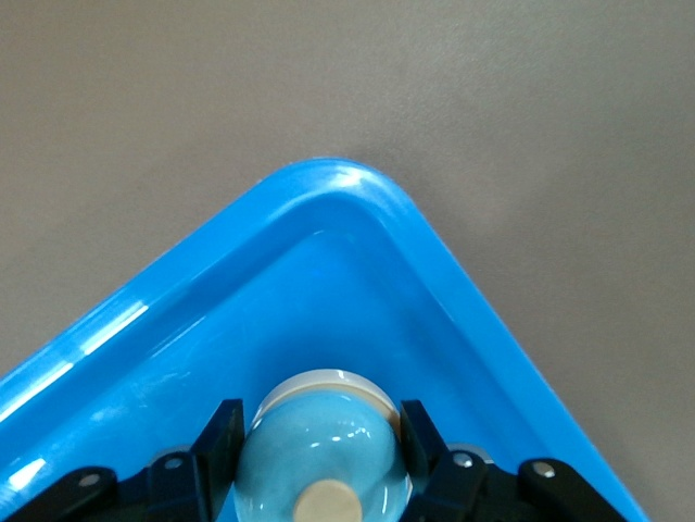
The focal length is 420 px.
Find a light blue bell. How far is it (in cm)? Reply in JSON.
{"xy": [321, 451], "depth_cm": 12.3}
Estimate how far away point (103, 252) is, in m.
0.178
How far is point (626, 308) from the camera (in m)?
0.188
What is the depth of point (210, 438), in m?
0.126
